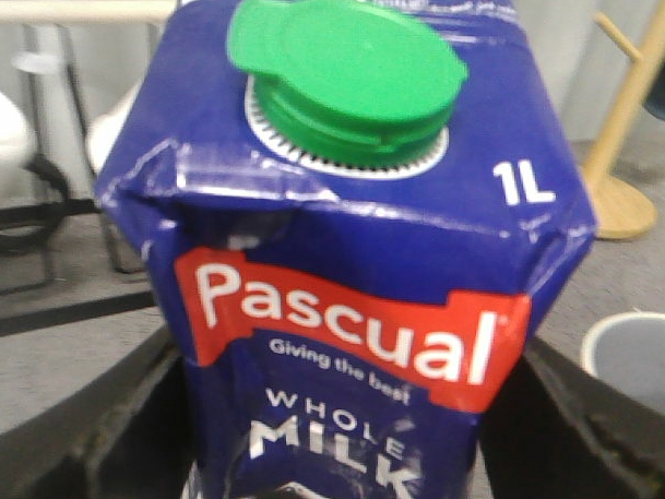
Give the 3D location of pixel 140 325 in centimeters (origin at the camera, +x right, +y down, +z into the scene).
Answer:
(-12.2, 4.8, 34.5)

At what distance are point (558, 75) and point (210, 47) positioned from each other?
2.016 ft

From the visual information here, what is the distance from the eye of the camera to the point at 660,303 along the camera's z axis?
16.06 inches

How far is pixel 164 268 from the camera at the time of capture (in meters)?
0.07

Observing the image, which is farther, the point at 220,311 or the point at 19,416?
the point at 19,416

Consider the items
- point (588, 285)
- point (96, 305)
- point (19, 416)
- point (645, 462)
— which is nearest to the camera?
point (645, 462)

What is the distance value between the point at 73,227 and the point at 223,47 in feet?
1.27

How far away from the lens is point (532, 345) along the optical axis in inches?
3.53

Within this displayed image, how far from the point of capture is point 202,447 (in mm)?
99

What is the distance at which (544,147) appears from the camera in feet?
0.23

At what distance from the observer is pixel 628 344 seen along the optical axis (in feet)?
0.78

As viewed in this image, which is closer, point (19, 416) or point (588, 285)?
point (19, 416)

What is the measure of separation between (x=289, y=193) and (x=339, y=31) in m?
0.02

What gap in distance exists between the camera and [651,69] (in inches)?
15.95

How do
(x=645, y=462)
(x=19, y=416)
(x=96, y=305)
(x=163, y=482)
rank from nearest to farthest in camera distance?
(x=645, y=462) → (x=163, y=482) → (x=19, y=416) → (x=96, y=305)

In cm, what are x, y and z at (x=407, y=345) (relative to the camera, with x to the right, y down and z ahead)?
(1.0, 1.3, 7.1)

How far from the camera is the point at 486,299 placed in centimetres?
6.5

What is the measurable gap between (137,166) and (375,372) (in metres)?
0.04

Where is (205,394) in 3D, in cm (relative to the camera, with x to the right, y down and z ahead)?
(-2.0, 2.3, 8.8)

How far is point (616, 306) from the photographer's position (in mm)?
400

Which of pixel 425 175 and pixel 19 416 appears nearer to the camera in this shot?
pixel 425 175

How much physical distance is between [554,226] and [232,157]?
39 mm

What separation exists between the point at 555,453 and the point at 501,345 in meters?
0.02
